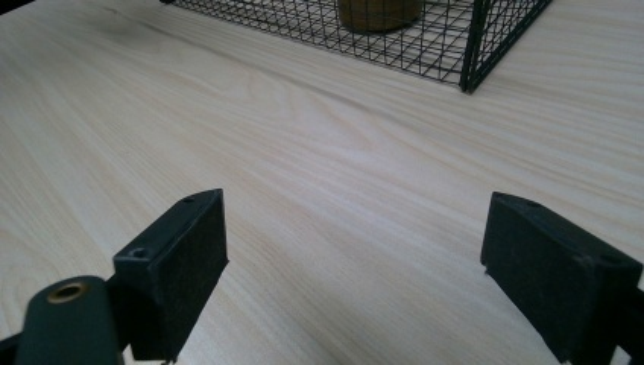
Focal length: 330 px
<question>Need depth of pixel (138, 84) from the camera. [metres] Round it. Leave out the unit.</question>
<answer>0.27</answer>
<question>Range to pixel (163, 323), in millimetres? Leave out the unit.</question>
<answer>66</answer>
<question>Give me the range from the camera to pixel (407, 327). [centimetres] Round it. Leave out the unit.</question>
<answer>12</answer>
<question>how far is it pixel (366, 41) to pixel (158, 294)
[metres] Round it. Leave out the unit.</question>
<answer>0.24</answer>
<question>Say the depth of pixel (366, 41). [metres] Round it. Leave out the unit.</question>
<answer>0.25</answer>
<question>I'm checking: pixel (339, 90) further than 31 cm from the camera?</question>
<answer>No</answer>
